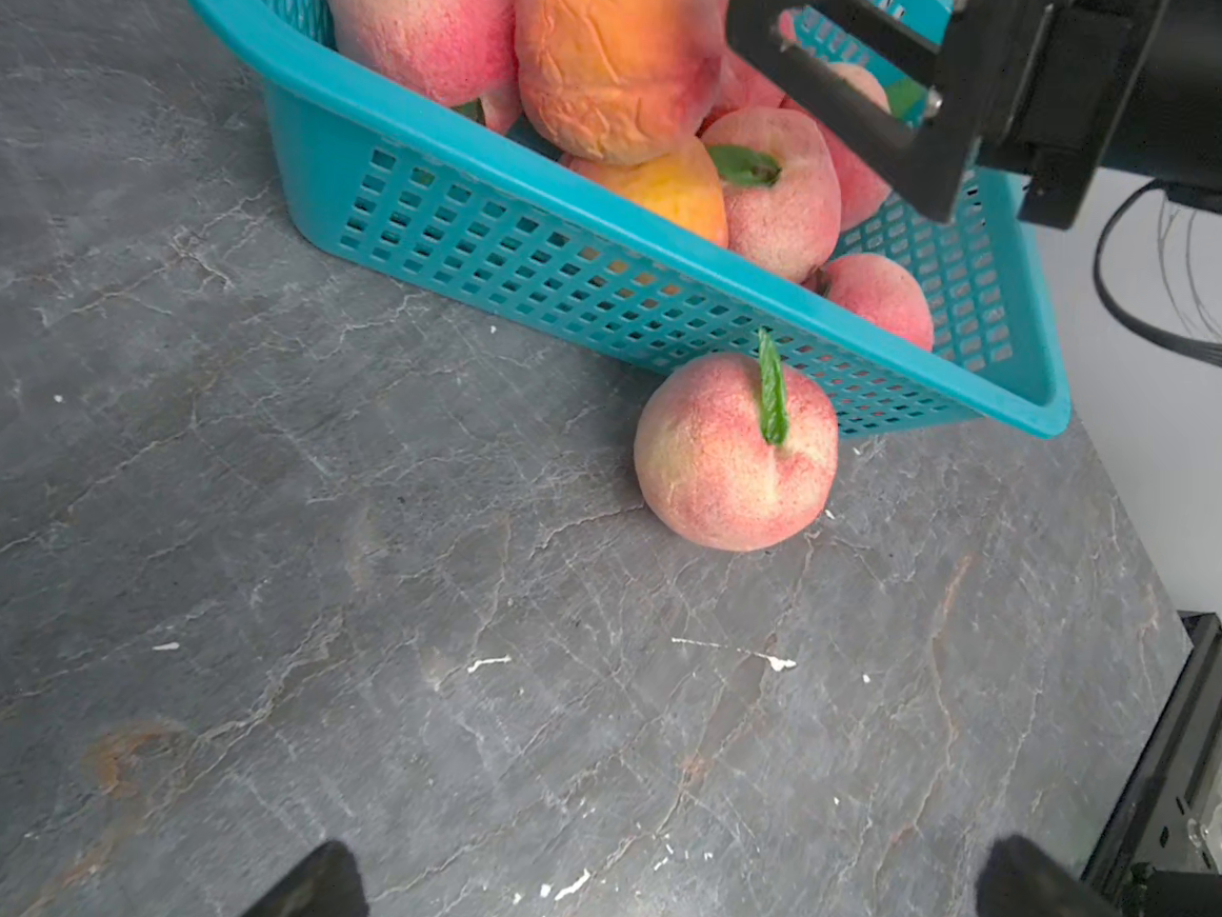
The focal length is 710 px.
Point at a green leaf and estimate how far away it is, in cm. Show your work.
Pixel: (770, 354)
Opposite edges: (772, 338), (774, 445)
Apparent size = √((774 - 772)² + (445 - 338)²) = 107 px
Physical size ≈ 3.7 cm
Depth = focal length · physical size / apparent size = 710 · 3.7 / 107 = 24.6 cm
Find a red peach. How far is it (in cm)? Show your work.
Pixel: (735, 491)
Opposite edges: (637, 425), (831, 482)
Apparent size = √((831 - 637)² + (482 - 425)²) = 202 px
Physical size ≈ 7.6 cm
Depth = focal length · physical size / apparent size = 710 · 7.6 / 202 = 26.7 cm
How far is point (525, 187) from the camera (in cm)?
17.8
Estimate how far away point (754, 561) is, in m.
0.326
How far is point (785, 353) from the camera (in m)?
0.282
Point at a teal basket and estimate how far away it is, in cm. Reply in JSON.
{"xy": [413, 192], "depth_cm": 20.7}
